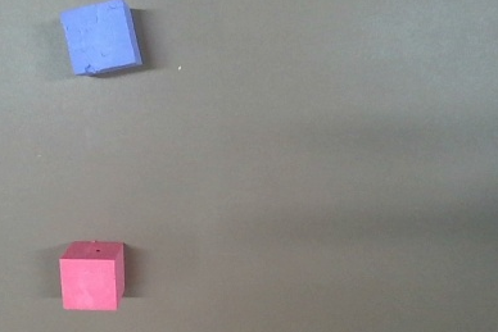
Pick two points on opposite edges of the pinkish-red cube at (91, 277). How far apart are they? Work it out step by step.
Real size ~ 7.8 cm
Endpoints: (91, 241), (91, 309)
Size in pixels = 309 - 241 = 68 px
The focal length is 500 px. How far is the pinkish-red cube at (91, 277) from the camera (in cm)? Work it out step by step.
Distance from the camera = focal length * real size / size in pixels = 500 * 7.8 / 68 = 57.4 cm
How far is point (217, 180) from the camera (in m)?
0.560
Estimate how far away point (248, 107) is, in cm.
53.7
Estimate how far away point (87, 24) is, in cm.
46.7
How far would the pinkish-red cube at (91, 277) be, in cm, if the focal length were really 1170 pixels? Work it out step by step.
Distance from the camera = focal length * real size / size in pixels = 1170 * 7.8 / 68 = 134.2 cm
